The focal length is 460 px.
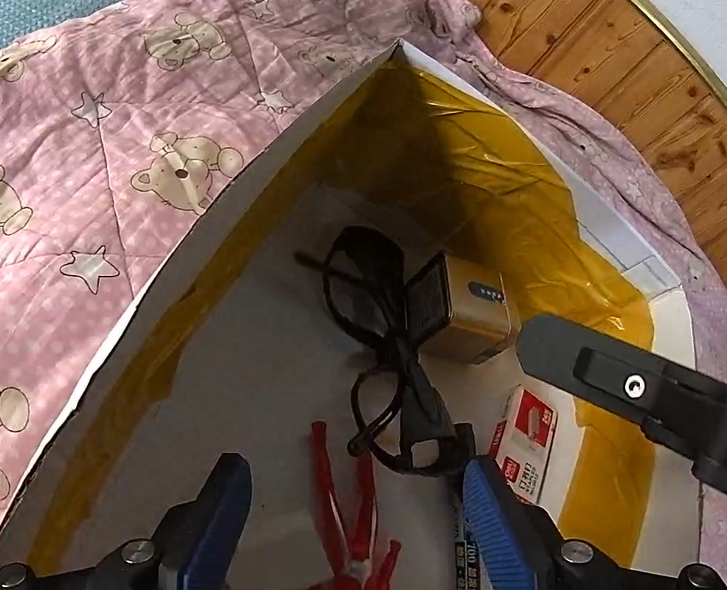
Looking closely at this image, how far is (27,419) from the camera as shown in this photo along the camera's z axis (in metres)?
0.15

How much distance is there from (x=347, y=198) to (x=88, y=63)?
20.2cm

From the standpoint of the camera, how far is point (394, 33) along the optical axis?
427 mm

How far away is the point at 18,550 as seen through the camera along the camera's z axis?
0.07 metres

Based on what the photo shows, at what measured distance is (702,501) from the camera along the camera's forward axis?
145mm

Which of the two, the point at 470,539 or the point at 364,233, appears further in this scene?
the point at 364,233

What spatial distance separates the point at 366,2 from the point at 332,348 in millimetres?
370

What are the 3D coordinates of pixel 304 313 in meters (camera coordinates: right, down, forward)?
(-0.031, 0.010, 0.241)

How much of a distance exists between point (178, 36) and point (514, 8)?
39.8 centimetres

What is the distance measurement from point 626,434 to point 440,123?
0.20 meters

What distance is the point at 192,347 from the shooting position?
0.20 m

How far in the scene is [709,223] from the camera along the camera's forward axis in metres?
0.53

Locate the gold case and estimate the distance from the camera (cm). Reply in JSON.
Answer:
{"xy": [470, 317], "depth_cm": 23.8}

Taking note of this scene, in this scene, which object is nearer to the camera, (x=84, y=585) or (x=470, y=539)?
(x=84, y=585)

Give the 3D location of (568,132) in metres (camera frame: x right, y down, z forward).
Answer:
(0.259, -0.213, 0.512)

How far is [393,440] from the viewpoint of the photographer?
0.741ft

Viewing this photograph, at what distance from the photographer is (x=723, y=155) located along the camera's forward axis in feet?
1.48

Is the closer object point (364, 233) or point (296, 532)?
point (296, 532)
